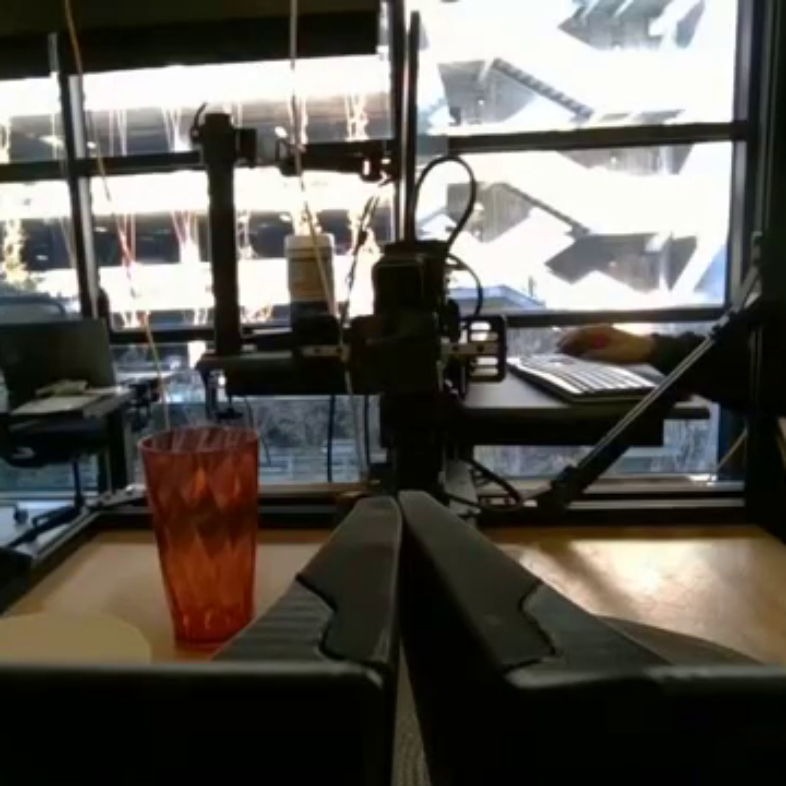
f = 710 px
(1) Width of the red faceted cup near <199, 459> please.
(A) 8 in
(B) 3 in
(C) 5 in
Solution: (B) 3 in
(2) Along its longest axis, how long is the red faceted cup near <199, 459>?
(A) 3 in
(B) 6 in
(C) 2 in
(D) 12 in
Solution: (B) 6 in
(3) From the camera, how far is the red faceted cup near <199, 459>?
(A) 11 in
(B) 35 in
(C) 20 in
Solution: (C) 20 in
